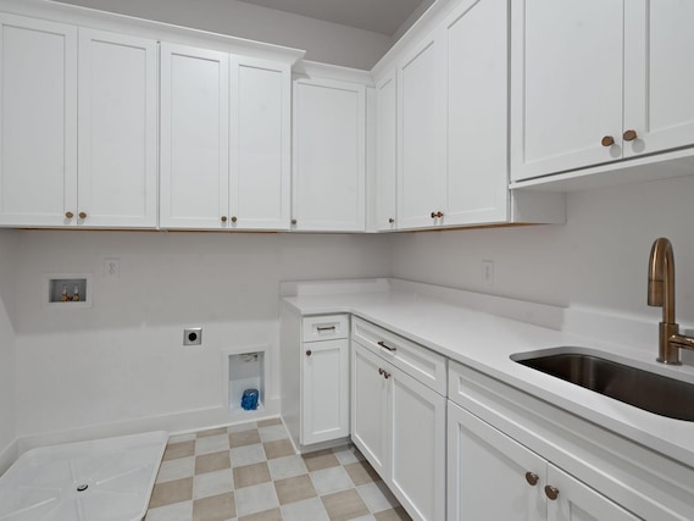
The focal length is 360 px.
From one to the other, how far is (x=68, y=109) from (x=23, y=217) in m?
0.58

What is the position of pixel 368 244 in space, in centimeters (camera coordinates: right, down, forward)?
(17, -13, 287)

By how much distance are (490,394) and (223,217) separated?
64.9 inches

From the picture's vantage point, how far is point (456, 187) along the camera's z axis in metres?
1.65

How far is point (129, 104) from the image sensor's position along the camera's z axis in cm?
190

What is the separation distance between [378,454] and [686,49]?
6.09ft

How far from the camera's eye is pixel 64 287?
85.5 inches

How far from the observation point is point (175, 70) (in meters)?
1.97

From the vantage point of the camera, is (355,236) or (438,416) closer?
(438,416)

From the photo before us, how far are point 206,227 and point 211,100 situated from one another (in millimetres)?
721

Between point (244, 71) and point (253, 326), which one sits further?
point (253, 326)

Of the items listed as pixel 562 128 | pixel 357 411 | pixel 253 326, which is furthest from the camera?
pixel 253 326

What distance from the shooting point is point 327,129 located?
236 cm

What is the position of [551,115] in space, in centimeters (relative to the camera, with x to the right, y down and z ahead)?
(68, -49, 121)

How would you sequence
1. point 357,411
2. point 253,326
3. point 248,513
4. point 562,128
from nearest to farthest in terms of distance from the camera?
point 562,128, point 248,513, point 357,411, point 253,326

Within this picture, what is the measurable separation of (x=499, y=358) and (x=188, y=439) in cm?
210

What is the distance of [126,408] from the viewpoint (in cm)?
228

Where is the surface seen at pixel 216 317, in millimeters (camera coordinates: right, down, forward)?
(-899, 394, 2476)

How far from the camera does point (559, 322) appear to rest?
153cm

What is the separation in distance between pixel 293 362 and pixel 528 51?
76.1 inches

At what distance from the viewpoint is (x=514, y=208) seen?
1387 millimetres

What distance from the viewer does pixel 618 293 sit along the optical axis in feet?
4.33

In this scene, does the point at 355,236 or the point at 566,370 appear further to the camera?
the point at 355,236
